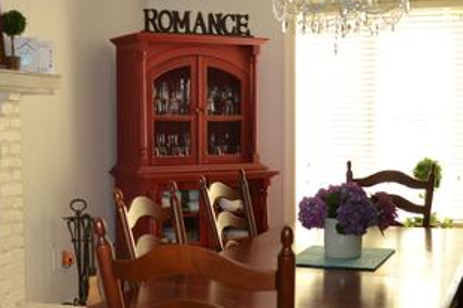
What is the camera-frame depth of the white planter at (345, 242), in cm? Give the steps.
Opposite edges: (334, 219), (334, 261)
True span across the view ≈ 15.3 cm
Span in the image = 261 − 219 = 42 px
Focal length ≈ 850 px
Depth = focal length × true span ÷ span in the image = 850 × 15.3 ÷ 42 = 309.6 cm
